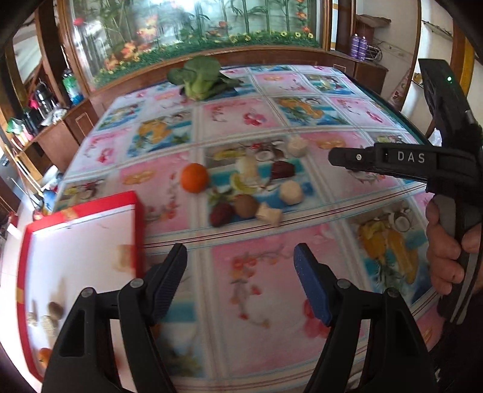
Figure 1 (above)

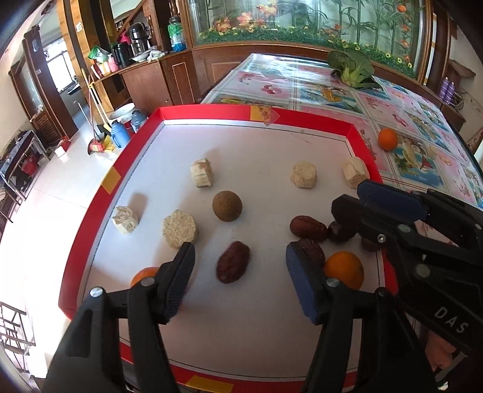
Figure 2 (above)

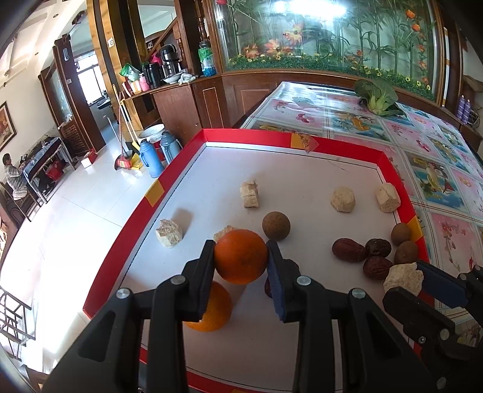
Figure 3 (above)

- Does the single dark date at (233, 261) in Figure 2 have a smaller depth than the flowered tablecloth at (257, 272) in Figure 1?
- Yes.
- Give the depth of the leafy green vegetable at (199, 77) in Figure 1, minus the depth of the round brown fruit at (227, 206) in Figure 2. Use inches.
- 7.4 inches.
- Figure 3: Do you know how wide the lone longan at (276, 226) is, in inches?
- 0.9 inches.
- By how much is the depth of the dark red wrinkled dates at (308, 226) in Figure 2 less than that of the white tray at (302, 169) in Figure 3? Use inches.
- 3.3 inches.
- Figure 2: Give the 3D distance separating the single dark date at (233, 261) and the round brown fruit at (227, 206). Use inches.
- 1.6 inches.
